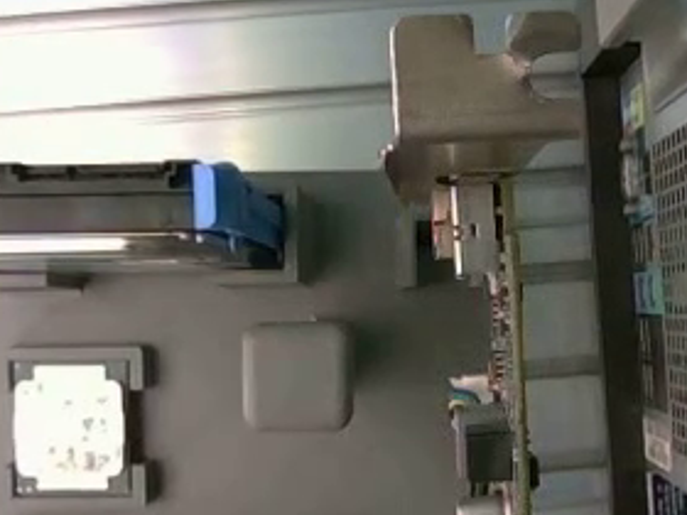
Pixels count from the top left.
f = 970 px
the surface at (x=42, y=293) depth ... 40.9 centimetres
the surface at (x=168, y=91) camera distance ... 41.7 centimetres
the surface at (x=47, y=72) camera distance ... 42.2 centimetres
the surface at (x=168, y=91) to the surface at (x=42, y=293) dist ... 9.8 centimetres
